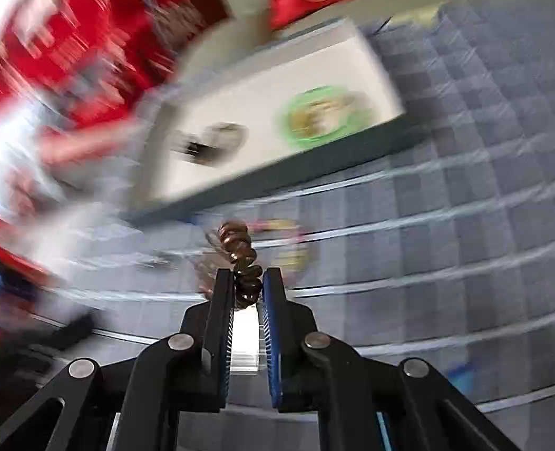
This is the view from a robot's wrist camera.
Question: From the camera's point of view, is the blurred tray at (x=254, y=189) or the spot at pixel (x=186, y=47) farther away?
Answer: The spot at pixel (x=186, y=47).

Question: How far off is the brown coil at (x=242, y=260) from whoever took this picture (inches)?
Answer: It's 5.2in away.

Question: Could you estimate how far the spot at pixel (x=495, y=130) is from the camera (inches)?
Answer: About 8.2in from the camera.

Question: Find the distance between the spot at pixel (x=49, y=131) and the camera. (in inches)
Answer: 47.8in from the camera.

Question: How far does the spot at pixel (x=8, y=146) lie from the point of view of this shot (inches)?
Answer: That's 53.8in.

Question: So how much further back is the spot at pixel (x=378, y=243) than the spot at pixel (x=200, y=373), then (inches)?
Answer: Estimated 5.6in.

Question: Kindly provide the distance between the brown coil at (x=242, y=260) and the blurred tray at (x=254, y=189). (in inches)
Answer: Best guess: 6.0in.

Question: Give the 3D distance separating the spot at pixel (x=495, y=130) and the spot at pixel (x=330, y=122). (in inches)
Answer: Straight line: 5.8in.

